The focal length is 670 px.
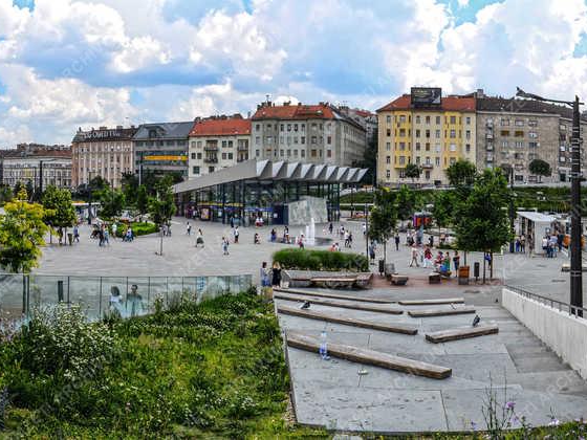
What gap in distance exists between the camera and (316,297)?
2279 cm

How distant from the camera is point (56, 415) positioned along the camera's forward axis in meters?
9.05

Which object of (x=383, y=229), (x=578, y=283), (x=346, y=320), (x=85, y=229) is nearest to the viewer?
(x=578, y=283)

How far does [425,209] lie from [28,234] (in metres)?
59.4

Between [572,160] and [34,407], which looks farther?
[572,160]

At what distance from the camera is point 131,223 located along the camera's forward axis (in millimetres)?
68980

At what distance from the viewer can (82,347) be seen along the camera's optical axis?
36.4ft

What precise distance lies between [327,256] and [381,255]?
36.9 feet

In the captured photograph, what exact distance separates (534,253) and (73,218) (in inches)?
1346

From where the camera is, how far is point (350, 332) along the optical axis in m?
15.0

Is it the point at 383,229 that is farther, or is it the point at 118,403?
the point at 383,229

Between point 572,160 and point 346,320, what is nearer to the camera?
point 572,160

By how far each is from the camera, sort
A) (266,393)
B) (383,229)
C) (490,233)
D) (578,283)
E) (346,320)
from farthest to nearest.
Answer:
1. (383,229)
2. (490,233)
3. (346,320)
4. (578,283)
5. (266,393)

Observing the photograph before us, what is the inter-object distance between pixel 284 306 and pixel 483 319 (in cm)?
564

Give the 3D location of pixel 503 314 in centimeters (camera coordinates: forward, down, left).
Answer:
(1962, 287, -636)

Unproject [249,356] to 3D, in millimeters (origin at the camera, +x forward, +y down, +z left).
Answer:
(13052, 2657, 828)

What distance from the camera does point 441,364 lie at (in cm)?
1188

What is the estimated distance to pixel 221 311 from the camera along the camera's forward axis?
1888 cm

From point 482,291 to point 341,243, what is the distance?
23.9 metres

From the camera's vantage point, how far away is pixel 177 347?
13.6 meters

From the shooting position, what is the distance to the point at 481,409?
28.6 ft

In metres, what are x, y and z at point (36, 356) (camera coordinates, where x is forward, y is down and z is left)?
(10.79, 2.13, 3.98)

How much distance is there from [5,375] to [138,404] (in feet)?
6.89
